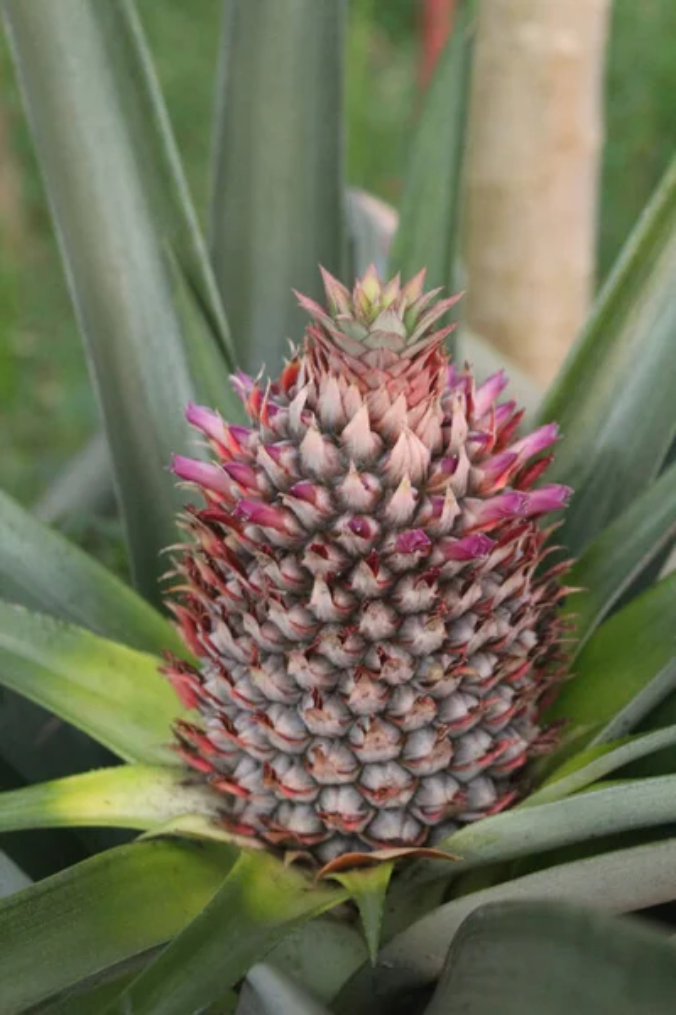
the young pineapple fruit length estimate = 141 millimetres
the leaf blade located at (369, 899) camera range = 387 millimetres
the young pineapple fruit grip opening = 92 millimetres
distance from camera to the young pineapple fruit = 394 millimetres
